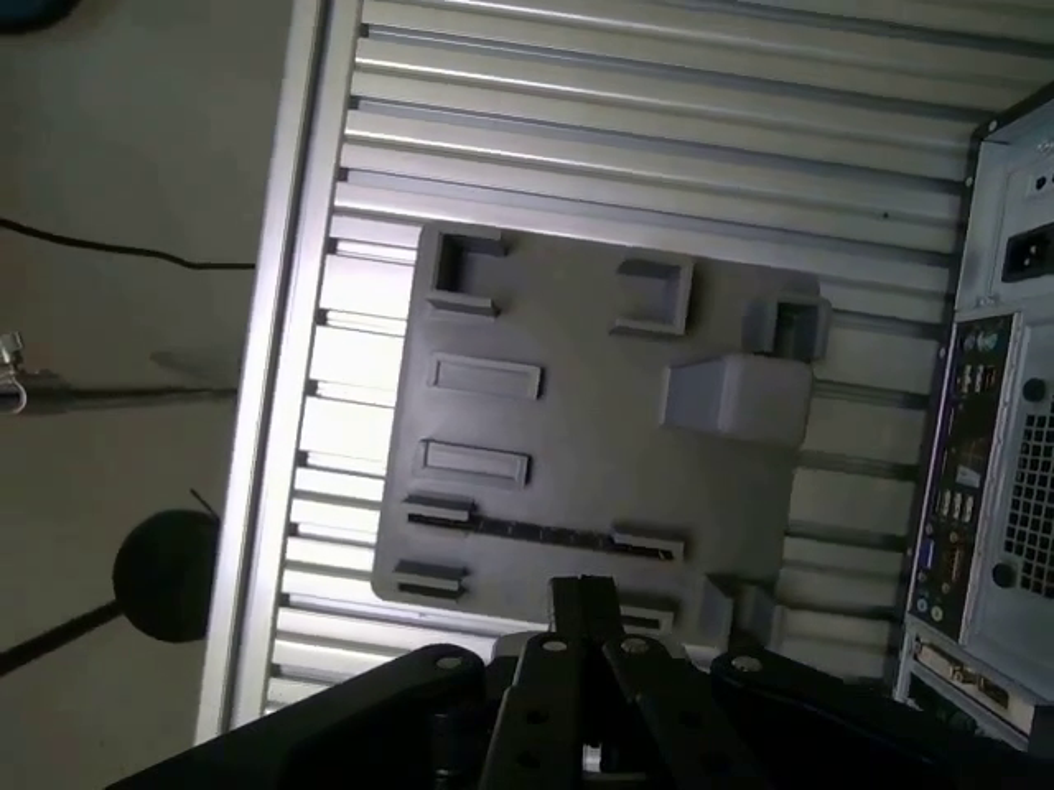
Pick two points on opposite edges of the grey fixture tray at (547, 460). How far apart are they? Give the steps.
Physical size ≈ 21.6 cm
Edges: (397, 407), (795, 465)
Size in the image = √((795 - 397)² + (465 - 407)²) = 402 px
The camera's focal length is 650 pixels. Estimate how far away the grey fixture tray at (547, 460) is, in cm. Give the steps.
Depth = focal length × physical size / size in the image = 650 × 21.6 / 402 = 34.9 cm
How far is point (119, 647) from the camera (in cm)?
119.0
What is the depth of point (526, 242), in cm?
34.9
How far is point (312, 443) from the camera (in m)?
0.358
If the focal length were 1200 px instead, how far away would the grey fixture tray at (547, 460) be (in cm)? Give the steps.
Depth = focal length × physical size / size in the image = 1200 × 21.6 / 402 = 64.5 cm
